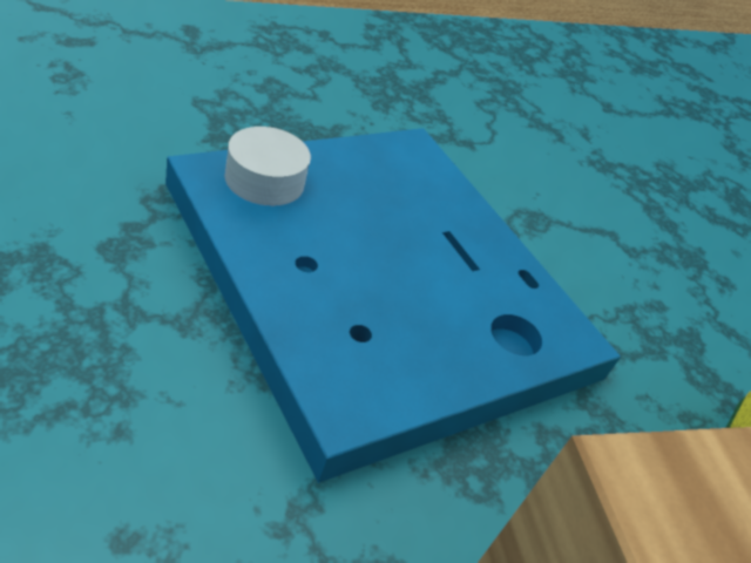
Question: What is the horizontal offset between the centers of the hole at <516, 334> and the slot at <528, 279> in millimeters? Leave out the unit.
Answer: 35

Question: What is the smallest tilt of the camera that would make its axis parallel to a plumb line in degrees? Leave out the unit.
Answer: 47

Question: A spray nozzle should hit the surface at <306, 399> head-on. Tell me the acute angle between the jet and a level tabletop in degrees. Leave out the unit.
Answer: 90

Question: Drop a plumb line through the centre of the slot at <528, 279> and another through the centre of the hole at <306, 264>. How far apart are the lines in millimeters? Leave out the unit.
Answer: 96

